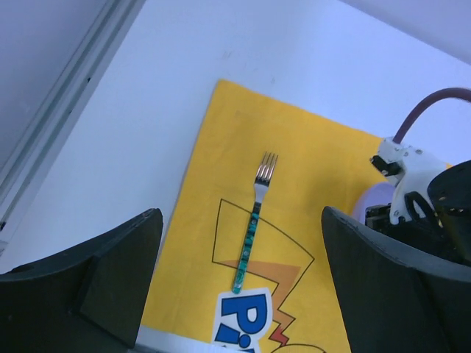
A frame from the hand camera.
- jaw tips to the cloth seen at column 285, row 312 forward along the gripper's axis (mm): 35
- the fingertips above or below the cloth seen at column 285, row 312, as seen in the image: above
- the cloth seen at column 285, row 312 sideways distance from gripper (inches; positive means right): 2.5
